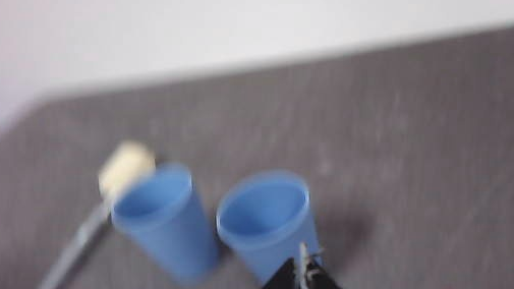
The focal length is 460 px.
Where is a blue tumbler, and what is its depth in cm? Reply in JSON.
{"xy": [157, 221], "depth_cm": 41.5}
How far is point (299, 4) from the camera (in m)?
0.76
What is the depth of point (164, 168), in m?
0.67
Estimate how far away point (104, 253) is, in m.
0.56
